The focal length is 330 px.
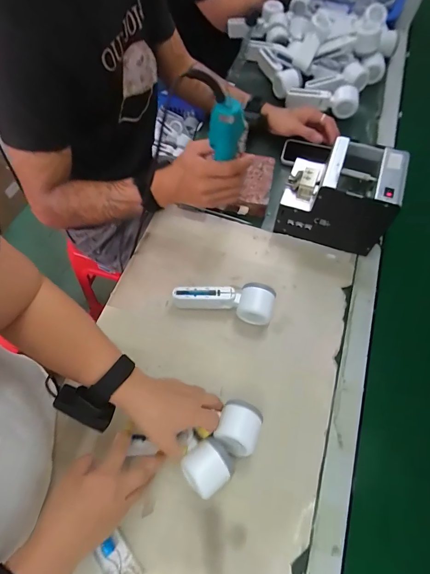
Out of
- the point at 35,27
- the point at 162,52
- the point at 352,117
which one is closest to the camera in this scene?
the point at 35,27

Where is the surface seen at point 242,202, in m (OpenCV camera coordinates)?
(0.053, -0.162, 0.632)

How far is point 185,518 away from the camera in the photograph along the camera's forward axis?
0.434 meters

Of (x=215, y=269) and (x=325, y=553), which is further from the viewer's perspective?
(x=215, y=269)

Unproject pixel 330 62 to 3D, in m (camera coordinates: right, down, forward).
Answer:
(0.273, -0.532, 0.776)

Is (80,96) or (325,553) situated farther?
(80,96)

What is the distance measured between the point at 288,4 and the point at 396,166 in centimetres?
68.8

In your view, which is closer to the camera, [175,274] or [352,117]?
[175,274]

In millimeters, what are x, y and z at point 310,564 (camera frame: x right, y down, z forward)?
(120, 349, 412)

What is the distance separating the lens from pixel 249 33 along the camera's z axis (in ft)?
2.778

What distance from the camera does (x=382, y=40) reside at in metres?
0.773

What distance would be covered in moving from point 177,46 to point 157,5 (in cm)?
7.2

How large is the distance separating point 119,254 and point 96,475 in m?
0.528

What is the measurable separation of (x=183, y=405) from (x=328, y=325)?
0.284m

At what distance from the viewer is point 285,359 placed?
0.529m

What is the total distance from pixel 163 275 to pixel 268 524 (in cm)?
40.0

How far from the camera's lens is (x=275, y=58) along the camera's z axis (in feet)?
2.554

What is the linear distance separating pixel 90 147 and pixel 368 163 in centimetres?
50.7

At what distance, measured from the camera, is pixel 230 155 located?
47.2 cm

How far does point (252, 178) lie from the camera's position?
653 millimetres

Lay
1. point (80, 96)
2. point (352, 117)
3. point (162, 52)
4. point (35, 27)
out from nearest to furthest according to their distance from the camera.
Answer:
point (35, 27) < point (80, 96) < point (162, 52) < point (352, 117)

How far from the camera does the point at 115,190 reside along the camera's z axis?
0.557m

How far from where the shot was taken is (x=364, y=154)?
556 millimetres
